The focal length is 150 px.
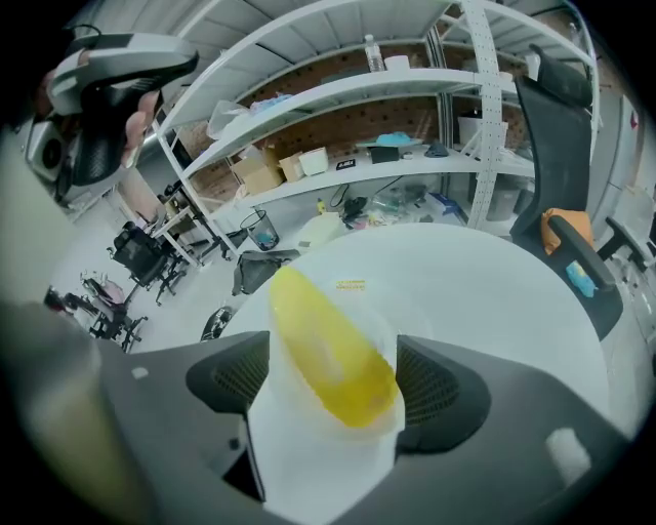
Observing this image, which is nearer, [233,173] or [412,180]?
[412,180]

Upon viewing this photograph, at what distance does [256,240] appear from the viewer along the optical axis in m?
1.14

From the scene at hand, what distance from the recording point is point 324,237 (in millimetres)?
722

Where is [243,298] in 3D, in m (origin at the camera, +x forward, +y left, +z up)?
(1.150, 0.705, -0.324)

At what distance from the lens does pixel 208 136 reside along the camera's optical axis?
3.642 ft

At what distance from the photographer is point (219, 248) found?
1.95 m

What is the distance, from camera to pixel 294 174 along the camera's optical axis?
0.83 metres

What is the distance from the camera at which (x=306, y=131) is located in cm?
104.5

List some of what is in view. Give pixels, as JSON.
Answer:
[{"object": "black office chair", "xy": [559, 134]}, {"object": "yellow corn cob", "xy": [331, 353]}, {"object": "round white table", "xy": [493, 276]}, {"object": "white plate", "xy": [376, 329]}]

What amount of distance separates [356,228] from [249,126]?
868mm

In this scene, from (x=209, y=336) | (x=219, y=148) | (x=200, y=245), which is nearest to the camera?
(x=219, y=148)

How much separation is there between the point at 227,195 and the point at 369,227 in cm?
178.5

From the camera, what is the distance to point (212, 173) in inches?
56.99

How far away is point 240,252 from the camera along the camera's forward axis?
4.454 ft

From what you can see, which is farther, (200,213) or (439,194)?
(200,213)

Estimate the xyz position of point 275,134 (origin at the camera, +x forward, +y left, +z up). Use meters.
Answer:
(1.083, 0.470, 1.082)

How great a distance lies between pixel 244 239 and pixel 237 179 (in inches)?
28.69

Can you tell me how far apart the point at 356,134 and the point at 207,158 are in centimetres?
107.6
